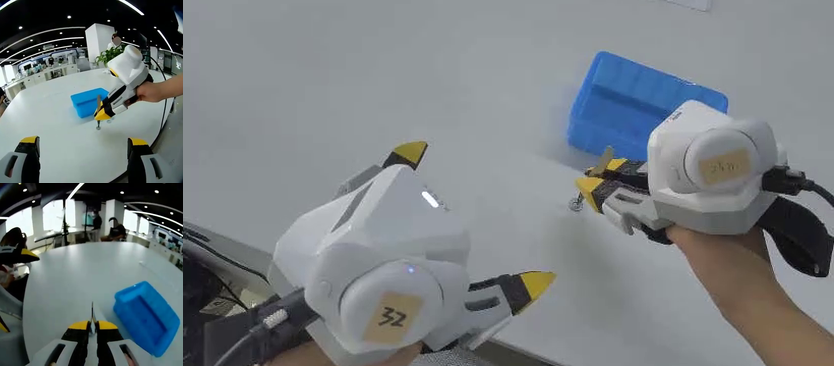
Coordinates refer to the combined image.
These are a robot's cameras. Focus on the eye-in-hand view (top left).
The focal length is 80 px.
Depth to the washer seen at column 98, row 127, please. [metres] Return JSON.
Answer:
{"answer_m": 0.257}
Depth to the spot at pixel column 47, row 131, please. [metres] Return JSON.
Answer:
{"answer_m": 0.242}
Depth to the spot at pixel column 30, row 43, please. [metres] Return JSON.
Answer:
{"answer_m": 2.768}
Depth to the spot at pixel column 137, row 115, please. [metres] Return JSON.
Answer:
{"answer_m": 0.289}
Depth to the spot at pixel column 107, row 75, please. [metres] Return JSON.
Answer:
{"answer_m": 0.868}
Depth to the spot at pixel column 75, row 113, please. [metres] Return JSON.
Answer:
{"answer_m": 0.337}
